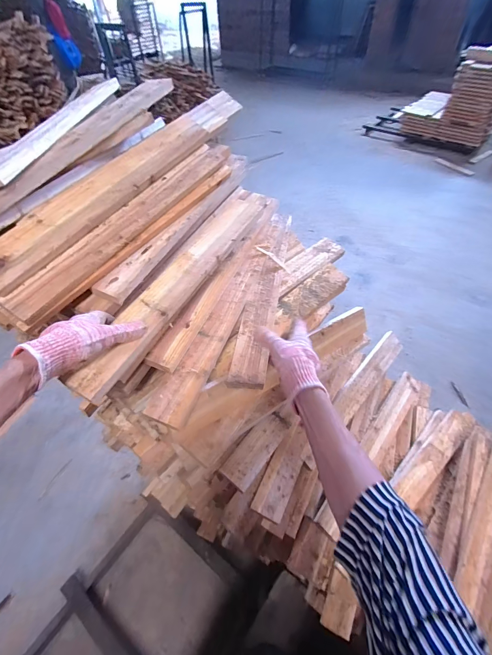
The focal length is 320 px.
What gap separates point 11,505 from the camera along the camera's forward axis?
1667 millimetres

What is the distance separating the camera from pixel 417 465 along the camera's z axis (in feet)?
2.639

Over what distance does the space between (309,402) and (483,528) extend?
1.896ft

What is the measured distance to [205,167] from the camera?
0.643m

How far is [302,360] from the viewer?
44.9cm

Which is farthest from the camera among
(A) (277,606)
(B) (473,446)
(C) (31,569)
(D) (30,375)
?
(C) (31,569)

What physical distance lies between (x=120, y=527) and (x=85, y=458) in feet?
1.403

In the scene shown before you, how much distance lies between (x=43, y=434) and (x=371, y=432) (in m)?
1.873

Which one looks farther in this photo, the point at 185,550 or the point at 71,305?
the point at 185,550

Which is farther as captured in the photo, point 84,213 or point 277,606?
point 277,606

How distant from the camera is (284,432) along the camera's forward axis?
67.2 centimetres

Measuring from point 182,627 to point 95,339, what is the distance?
155.6 centimetres

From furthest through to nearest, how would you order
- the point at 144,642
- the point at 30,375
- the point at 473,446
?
the point at 144,642, the point at 473,446, the point at 30,375

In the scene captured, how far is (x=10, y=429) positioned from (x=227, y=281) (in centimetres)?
197.3

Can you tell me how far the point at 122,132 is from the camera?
0.609m

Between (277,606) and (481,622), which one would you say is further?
(277,606)

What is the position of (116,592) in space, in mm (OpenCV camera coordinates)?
(-584, 1190, 1428)

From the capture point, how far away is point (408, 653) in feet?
0.735

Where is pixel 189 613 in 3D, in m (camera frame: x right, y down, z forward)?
(-0.242, 1.218, 1.352)

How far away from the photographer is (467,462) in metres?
0.767

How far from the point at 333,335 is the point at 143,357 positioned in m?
0.403

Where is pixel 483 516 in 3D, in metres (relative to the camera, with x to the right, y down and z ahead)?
(0.501, 0.400, 0.671)

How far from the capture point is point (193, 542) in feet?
4.839
